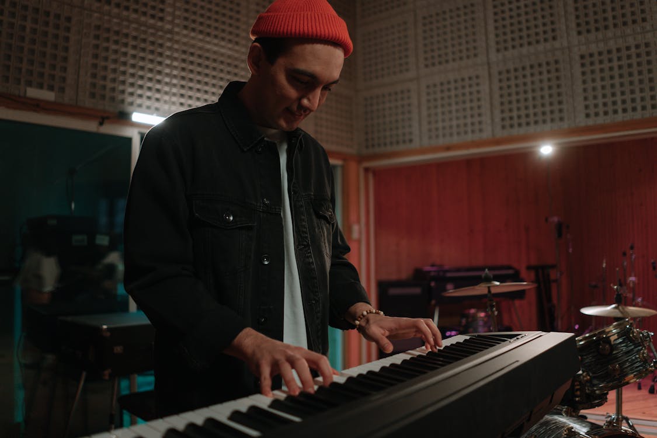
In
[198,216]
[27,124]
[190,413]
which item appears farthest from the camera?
[27,124]

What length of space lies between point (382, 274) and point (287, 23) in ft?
19.9

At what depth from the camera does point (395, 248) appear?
714 cm

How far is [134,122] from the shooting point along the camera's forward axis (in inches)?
135

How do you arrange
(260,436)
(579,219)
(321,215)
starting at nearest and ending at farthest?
1. (260,436)
2. (321,215)
3. (579,219)

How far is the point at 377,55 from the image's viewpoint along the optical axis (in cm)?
480

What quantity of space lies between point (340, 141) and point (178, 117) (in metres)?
3.56

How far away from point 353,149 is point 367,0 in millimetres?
1448

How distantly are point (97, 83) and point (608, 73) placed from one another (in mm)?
3584

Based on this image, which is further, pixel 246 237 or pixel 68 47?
pixel 68 47

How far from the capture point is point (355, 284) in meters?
1.46

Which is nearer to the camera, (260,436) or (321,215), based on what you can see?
(260,436)

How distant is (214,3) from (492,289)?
2.99 metres

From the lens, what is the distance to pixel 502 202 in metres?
7.13

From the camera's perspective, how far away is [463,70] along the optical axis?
429cm

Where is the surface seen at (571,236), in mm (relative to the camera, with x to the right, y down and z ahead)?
(3096, 220, 6395)

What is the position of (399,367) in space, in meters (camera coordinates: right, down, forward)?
(0.14, 0.29, 0.99)

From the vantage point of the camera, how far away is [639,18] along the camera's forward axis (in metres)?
3.61

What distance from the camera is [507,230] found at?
7.07m

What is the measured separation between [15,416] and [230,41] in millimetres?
2948

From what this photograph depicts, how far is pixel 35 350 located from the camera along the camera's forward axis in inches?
118

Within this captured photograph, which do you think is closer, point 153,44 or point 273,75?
point 273,75

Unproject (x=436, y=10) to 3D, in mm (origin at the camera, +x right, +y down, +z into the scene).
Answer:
(954, -1838, 4430)
